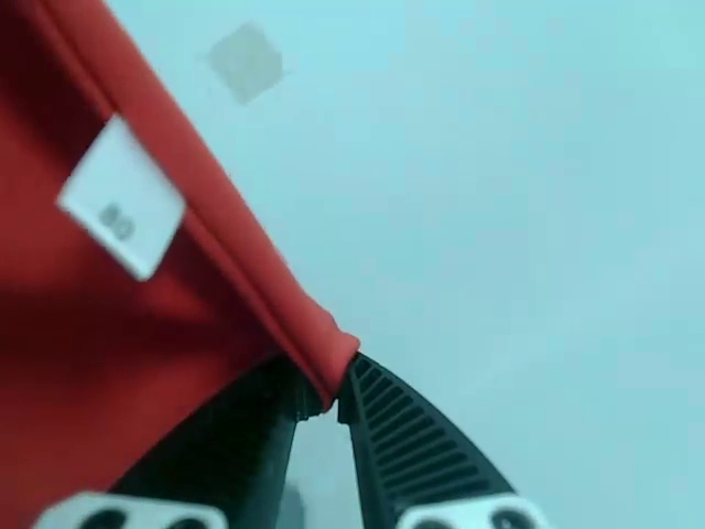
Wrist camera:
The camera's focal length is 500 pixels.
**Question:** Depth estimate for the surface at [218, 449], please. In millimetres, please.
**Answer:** approx. 89 millimetres

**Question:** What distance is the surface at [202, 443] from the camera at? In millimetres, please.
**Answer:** approx. 90 millimetres

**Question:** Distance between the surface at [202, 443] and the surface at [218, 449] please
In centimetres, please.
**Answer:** approx. 0.4 centimetres

